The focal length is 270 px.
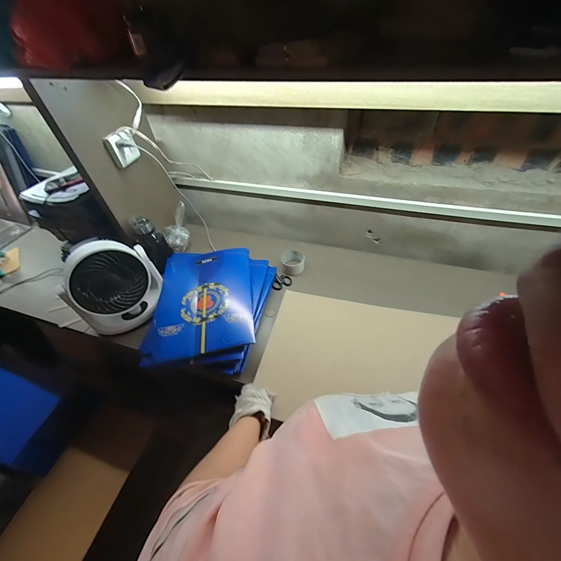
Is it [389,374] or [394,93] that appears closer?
[394,93]

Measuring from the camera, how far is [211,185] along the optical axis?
1.197m

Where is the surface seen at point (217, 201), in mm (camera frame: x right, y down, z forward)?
(-299, -373, 1254)

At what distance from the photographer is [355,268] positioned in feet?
3.195

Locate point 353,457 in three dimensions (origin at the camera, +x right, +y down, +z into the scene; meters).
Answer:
(0.054, 0.130, 0.195)

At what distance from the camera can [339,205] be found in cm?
105.4

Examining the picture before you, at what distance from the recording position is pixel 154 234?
970 mm

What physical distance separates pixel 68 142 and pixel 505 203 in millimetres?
1343

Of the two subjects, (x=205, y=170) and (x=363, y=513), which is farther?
(x=205, y=170)

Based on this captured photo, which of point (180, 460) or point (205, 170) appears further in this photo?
point (180, 460)

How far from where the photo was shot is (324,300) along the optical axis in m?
0.892

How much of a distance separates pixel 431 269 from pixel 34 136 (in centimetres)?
190.2

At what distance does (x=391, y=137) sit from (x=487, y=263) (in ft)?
2.027

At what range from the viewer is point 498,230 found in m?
0.944

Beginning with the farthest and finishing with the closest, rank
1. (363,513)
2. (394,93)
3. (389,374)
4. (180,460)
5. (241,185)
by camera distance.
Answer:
(180,460) → (241,185) → (389,374) → (394,93) → (363,513)

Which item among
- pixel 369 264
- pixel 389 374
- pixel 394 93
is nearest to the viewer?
pixel 394 93

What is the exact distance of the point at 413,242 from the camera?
3.567ft

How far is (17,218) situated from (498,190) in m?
2.255

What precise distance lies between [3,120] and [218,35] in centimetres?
116.8

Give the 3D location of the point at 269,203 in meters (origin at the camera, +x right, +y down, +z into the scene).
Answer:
(-0.047, -0.338, 1.170)

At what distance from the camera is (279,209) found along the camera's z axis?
46.29 inches

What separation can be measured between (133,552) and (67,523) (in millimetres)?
288

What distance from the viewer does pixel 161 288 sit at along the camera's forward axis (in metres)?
0.919
